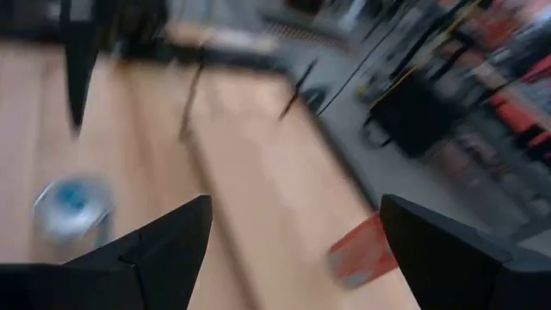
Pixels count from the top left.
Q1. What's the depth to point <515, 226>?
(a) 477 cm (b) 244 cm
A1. (b) 244 cm

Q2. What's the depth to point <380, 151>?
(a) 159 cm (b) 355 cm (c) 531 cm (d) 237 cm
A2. (d) 237 cm

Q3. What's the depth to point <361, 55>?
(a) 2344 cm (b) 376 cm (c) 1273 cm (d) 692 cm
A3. (b) 376 cm

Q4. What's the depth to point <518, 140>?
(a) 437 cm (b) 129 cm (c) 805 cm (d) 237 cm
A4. (d) 237 cm

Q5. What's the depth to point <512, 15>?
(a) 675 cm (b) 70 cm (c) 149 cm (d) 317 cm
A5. (d) 317 cm

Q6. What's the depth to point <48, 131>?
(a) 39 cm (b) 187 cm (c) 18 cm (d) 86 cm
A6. (a) 39 cm

